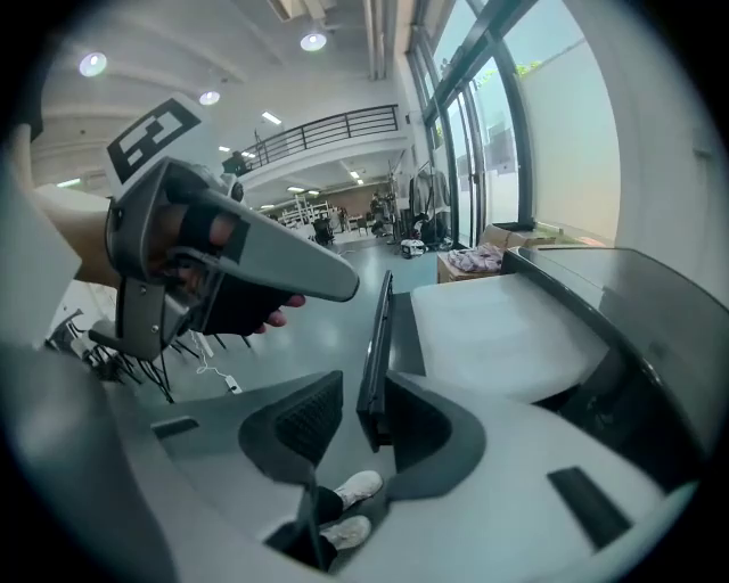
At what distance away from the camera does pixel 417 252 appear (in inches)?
113.55

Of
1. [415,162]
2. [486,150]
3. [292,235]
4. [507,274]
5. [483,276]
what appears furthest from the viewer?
[415,162]

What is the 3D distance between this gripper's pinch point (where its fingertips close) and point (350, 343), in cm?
142.7

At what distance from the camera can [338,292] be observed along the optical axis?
0.329 ft

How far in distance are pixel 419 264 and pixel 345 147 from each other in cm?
359.8

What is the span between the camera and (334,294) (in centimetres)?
9.9

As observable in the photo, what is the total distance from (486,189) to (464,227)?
31.61 inches

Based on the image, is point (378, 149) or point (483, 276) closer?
point (483, 276)

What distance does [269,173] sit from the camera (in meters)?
3.999

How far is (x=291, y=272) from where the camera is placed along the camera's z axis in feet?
0.271

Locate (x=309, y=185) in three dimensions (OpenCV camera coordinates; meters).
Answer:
(-1.661, -3.169, 4.684)

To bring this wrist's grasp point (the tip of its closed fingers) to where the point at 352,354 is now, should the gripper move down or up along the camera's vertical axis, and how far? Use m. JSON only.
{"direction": "down", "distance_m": 0.488}

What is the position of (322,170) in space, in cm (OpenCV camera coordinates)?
(-114.9, -335.2, 425.2)

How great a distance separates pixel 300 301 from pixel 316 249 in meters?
0.079

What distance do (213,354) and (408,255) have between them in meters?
3.077

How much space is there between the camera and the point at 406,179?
3888mm

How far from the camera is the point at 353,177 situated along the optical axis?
449.4cm

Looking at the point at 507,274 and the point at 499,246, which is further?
the point at 499,246

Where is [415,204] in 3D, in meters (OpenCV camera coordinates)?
(0.956, -1.554, 2.927)

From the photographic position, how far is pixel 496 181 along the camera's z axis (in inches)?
55.18

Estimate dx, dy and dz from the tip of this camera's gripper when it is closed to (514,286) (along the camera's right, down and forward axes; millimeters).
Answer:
(211, -56, 83)

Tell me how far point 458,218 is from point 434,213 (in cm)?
41.0

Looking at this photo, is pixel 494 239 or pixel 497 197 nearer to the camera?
pixel 494 239

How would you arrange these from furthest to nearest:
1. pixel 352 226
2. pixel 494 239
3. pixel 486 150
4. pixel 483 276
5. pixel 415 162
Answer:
pixel 352 226 > pixel 415 162 > pixel 486 150 > pixel 494 239 > pixel 483 276

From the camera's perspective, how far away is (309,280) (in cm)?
8.8

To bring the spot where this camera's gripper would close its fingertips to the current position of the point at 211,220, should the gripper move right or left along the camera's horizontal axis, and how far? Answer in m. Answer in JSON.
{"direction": "left", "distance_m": 0.071}

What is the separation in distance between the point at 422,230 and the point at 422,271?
3.513 feet
